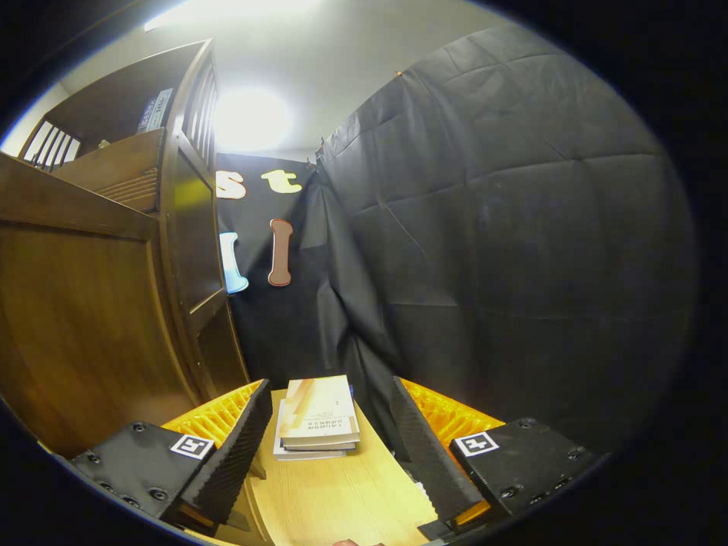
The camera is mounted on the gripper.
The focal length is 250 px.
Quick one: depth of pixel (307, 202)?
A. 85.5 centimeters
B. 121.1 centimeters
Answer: B
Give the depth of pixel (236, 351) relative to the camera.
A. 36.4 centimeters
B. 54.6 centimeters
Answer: B
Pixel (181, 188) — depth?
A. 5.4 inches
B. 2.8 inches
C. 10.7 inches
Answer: C
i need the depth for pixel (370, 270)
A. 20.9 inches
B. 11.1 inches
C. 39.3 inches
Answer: C
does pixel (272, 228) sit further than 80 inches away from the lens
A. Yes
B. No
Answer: B
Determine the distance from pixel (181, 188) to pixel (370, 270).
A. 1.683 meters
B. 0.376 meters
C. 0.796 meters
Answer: C
